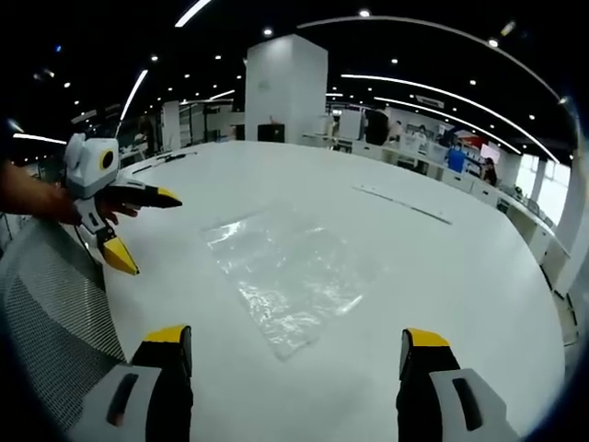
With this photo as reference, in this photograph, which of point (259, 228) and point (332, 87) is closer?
point (259, 228)

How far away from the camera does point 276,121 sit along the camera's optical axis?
2.39m

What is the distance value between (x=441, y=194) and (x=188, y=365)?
845 millimetres

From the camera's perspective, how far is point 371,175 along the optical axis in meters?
0.68

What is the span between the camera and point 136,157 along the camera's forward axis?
285.5 cm

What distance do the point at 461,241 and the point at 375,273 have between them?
279 millimetres

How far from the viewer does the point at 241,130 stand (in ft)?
9.57

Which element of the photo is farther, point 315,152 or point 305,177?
point 315,152

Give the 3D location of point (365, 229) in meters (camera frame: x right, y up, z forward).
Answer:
(0.126, 0.008, 0.332)

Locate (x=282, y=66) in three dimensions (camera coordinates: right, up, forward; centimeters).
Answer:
(-17.1, 231.2, 194.4)

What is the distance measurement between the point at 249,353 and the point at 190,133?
5.93 meters

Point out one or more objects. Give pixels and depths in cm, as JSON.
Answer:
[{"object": "white pillar", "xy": [285, 87], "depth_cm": 209.0}, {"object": "bag", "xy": [290, 276], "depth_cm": 23.0}]

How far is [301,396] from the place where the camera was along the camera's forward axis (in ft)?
0.37

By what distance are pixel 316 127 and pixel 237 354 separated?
8.692 feet

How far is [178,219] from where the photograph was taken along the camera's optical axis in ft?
1.09

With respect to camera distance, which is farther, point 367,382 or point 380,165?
point 380,165

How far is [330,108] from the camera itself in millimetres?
4666

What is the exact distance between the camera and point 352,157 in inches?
38.96
